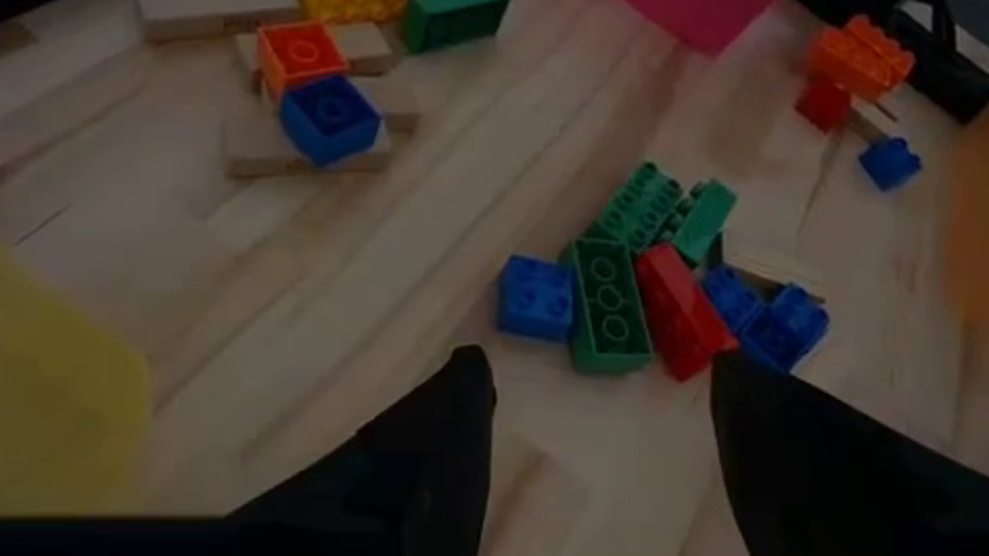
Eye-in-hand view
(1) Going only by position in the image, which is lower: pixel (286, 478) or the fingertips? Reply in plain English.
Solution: In the image, pixel (286, 478) appears lower than the fingertips.
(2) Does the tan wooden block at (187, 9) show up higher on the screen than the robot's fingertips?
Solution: Yes.
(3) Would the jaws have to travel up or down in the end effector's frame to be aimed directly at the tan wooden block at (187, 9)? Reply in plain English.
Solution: To aim directly at the tan wooden block at (187, 9), the end effector must shift, in its own frame, up.
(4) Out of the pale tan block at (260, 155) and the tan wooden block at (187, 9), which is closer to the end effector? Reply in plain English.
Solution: Pretty sure it's the pale tan block.
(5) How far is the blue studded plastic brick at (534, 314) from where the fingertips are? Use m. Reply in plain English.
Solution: Something like 0.200 meters.
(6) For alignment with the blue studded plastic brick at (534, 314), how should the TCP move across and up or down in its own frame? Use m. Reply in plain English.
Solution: Shift 0.016 meters to the left and 0.070 meters down.
